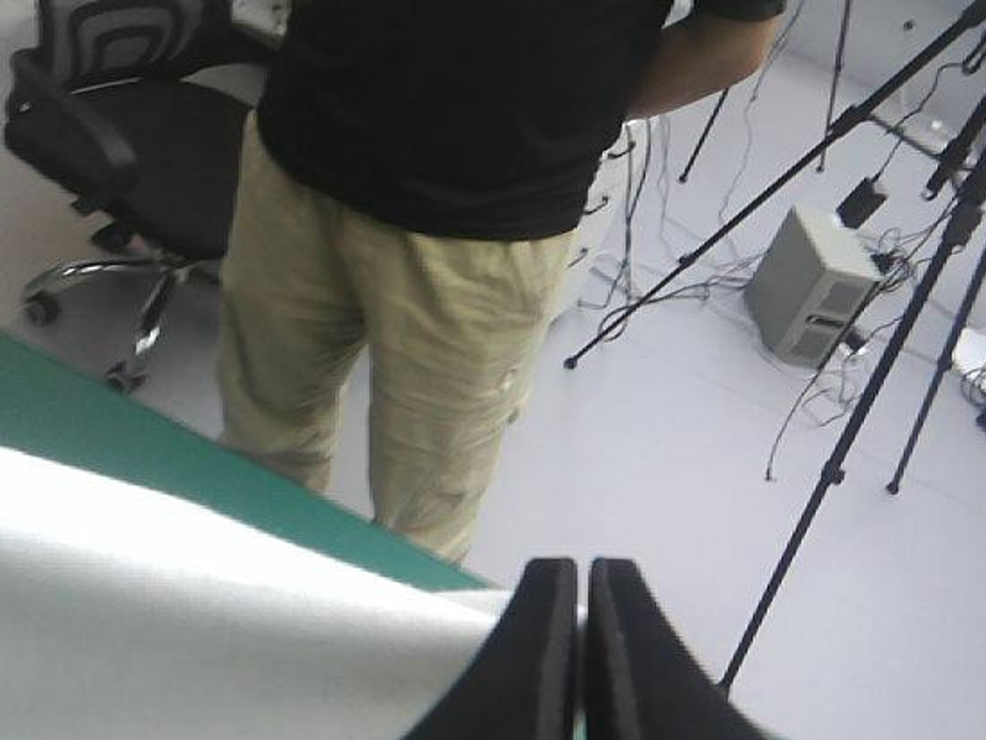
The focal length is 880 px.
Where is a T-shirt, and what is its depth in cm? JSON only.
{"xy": [456, 117], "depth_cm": 72.3}
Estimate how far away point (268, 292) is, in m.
0.944
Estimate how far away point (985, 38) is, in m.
1.416
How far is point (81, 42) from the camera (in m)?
1.585
